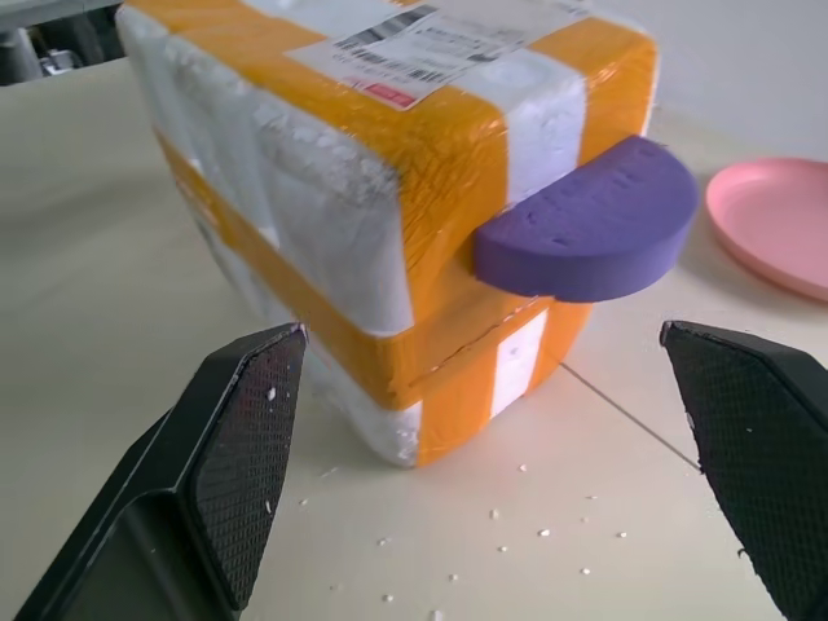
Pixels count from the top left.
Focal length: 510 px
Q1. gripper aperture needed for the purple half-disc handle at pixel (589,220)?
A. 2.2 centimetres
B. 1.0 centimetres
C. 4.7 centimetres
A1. C

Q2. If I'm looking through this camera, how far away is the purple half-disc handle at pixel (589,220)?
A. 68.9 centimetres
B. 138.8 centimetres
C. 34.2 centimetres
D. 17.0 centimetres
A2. D

